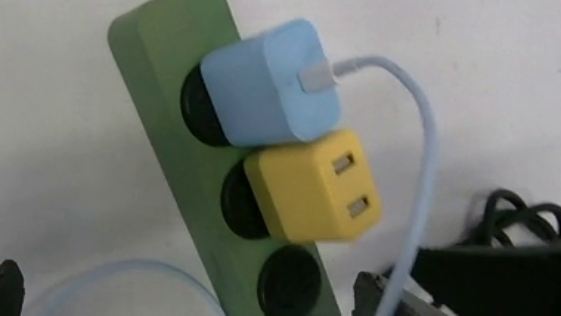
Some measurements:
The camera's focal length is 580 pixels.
Input: If you extend the line from the green power strip through the blue USB charger beyond the blue USB charger, does it keep heading right or left horizontally?
Output: Right
Input: If the photo were cut along a vertical line running between the green power strip and the yellow USB adapter, which piece would hold the green power strip, the left or right one?
Output: Left
Input: Rejecting the object shown higher in the frame, which of the blue USB charger or the yellow USB adapter would be chosen?
Output: The yellow USB adapter
